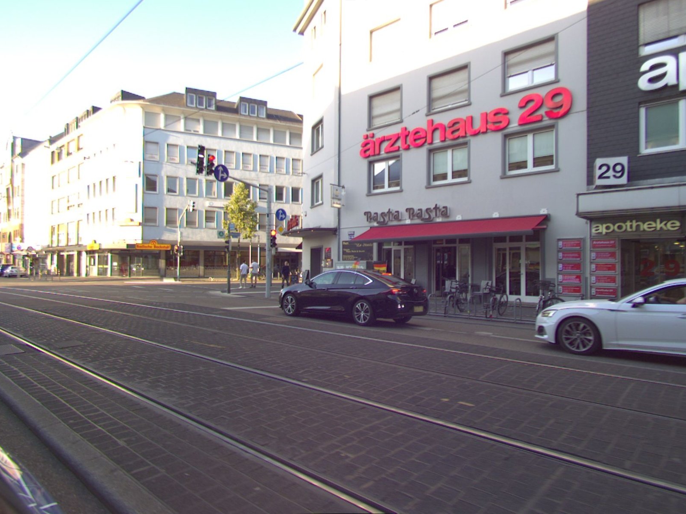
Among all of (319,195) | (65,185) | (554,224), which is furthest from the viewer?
(65,185)

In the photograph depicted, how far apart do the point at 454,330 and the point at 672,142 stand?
29.8 ft

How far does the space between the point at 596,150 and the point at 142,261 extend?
50317 mm

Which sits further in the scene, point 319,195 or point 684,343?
point 319,195

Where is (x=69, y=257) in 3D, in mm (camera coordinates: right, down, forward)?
(-32833, 11, 52158)

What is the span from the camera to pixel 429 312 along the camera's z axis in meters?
11.0

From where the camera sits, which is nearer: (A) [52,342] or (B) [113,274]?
(A) [52,342]

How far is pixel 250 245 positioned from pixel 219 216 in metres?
4.22

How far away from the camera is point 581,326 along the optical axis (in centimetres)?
733

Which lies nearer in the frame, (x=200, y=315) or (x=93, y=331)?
(x=93, y=331)

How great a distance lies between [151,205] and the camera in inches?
1633

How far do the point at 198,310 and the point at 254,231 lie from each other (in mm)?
27545

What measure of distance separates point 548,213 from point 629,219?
246cm

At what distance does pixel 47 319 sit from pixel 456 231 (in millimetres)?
12978

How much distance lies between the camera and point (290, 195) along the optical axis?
47125 mm

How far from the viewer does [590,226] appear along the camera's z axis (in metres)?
14.0

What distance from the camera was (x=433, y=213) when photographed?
18.1 metres

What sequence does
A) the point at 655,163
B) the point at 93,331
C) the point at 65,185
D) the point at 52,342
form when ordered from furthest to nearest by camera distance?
the point at 65,185 > the point at 655,163 > the point at 93,331 > the point at 52,342

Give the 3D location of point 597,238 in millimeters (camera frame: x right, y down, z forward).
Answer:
(8374, -603, 13891)

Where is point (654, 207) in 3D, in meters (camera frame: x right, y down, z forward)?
(8.57, -1.32, 11.58)

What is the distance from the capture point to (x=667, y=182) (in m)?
12.5

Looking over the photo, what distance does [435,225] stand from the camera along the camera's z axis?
57.7 ft

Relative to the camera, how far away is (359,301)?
1106cm
